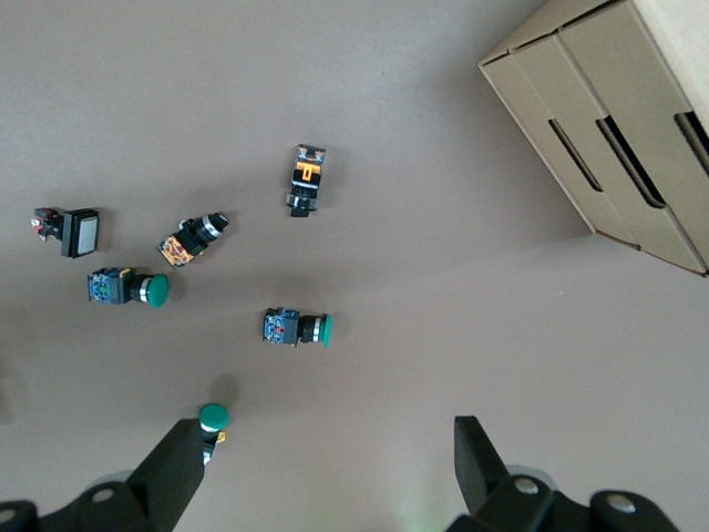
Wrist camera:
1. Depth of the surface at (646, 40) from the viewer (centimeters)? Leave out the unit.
22.5
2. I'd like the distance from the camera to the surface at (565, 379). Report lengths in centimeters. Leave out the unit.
57.1
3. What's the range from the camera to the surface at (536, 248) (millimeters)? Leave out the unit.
513
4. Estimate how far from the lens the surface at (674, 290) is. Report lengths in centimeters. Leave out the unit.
53.8
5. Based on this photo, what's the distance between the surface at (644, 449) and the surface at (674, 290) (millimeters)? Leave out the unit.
244
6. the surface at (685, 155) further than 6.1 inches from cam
yes
